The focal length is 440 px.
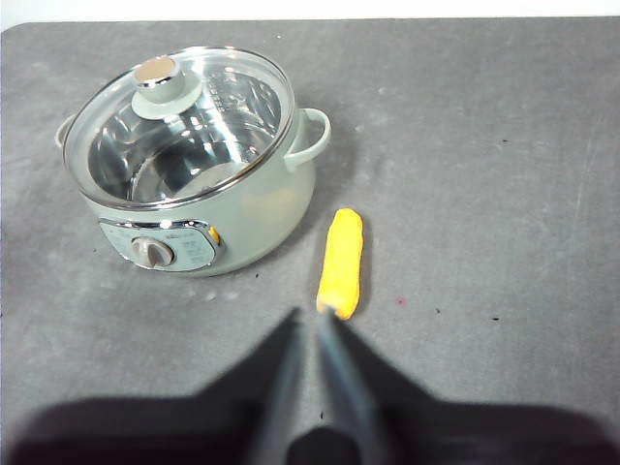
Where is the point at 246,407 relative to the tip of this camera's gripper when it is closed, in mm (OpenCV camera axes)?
(-9, -3, -77)

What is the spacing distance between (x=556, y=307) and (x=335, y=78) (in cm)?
44.5

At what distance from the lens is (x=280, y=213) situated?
449mm

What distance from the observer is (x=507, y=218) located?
479 millimetres

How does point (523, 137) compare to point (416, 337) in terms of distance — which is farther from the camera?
point (523, 137)

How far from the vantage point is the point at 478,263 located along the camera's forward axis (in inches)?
17.77

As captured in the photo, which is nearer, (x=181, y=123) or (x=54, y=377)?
(x=54, y=377)

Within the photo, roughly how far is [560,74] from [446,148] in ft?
0.69

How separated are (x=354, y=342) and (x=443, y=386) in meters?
0.32

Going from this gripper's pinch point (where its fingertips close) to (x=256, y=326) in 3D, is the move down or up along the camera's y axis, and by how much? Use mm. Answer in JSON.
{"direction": "down", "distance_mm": 72}

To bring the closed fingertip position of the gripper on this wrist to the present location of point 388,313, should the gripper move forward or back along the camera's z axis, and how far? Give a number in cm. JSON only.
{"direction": "forward", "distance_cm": 30.1}

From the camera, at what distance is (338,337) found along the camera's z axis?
105 mm

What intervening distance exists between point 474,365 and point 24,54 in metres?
0.97

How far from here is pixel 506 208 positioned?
48.6 cm

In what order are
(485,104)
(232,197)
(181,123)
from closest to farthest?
(232,197) → (181,123) → (485,104)

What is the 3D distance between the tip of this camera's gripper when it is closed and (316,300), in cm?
32.5

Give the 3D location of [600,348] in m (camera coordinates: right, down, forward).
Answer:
(0.249, 0.103, 0.386)

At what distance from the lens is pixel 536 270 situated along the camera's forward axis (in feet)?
1.44

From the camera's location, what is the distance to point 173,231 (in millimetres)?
395

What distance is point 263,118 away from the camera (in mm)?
498

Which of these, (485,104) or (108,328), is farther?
(485,104)

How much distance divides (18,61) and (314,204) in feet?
2.35

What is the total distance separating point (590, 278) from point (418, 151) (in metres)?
0.24

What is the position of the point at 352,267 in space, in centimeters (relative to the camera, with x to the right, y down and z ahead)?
(3.5, 3.7, 43.9)

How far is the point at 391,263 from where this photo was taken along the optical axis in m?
0.47

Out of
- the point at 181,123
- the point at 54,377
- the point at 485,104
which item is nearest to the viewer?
the point at 54,377

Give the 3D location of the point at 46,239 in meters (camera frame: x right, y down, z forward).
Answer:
(-0.344, 0.011, 0.557)
